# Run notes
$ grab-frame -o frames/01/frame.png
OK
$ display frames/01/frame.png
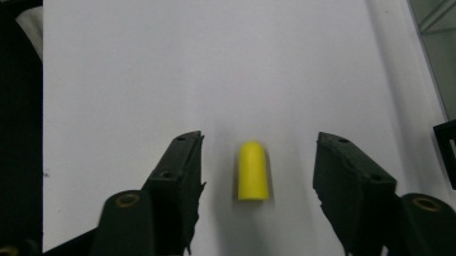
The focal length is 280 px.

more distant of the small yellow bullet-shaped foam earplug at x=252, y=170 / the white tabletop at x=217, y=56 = white tabletop
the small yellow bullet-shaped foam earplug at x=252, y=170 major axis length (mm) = 24
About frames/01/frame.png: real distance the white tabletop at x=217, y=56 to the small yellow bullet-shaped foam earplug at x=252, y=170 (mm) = 59
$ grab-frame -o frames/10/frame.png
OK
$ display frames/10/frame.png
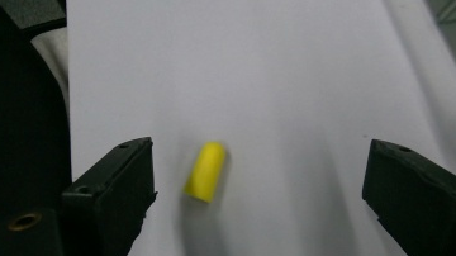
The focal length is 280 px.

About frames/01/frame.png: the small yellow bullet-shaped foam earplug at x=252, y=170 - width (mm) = 11
